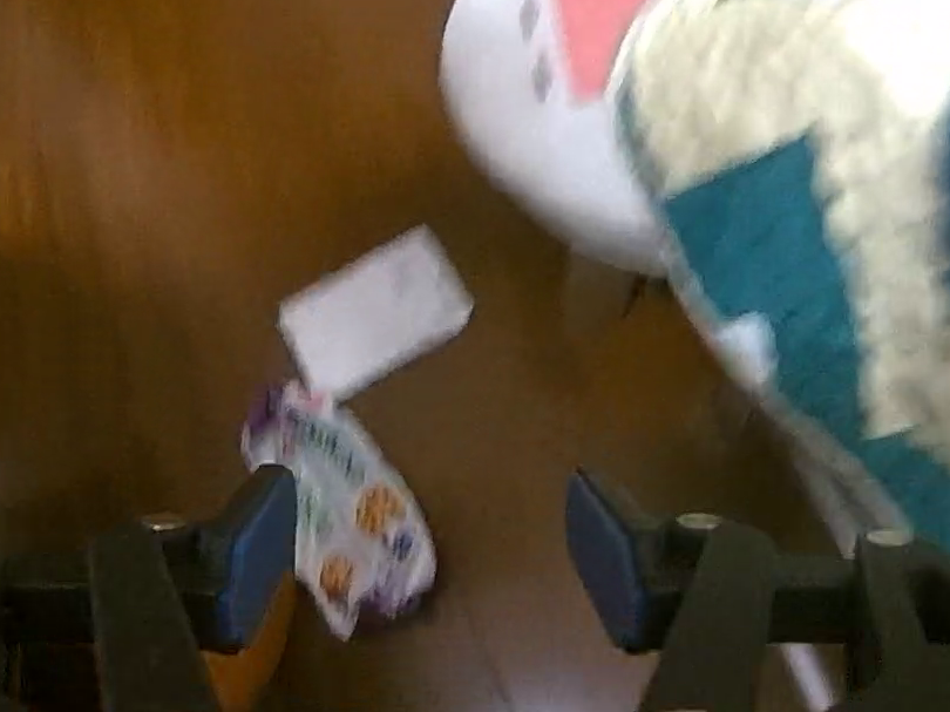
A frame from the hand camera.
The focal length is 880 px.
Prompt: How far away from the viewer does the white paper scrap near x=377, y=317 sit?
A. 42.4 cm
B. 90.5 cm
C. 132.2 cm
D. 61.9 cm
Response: D

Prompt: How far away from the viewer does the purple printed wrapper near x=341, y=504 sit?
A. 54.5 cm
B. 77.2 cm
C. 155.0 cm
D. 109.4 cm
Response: A

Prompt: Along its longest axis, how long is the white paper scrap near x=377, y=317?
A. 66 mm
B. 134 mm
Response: B

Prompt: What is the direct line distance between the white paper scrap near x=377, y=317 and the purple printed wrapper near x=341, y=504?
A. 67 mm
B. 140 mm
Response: B

